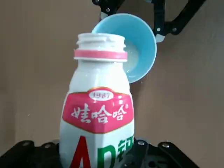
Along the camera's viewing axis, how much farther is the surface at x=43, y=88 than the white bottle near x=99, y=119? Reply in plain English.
The surface at x=43, y=88 is farther from the camera than the white bottle near x=99, y=119 by 15.9 centimetres.

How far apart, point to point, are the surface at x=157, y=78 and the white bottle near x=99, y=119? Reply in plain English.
The distance of the surface at x=157, y=78 from the white bottle near x=99, y=119 is about 17.5 centimetres.

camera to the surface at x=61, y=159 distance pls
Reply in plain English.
The estimated depth of the surface at x=61, y=159 from the camera is 8.1 centimetres.

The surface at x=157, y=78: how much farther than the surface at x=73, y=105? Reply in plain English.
Along the viewing axis, the surface at x=157, y=78 lies beyond the surface at x=73, y=105 by 14.5 centimetres.

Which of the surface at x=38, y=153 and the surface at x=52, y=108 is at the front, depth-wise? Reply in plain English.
When the surface at x=38, y=153 and the surface at x=52, y=108 are compared by distance to the camera, the closer is the surface at x=38, y=153.

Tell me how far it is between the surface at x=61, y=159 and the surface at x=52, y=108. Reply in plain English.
distance from the surface at x=61, y=159 to the surface at x=52, y=108 is roughly 18.5 centimetres

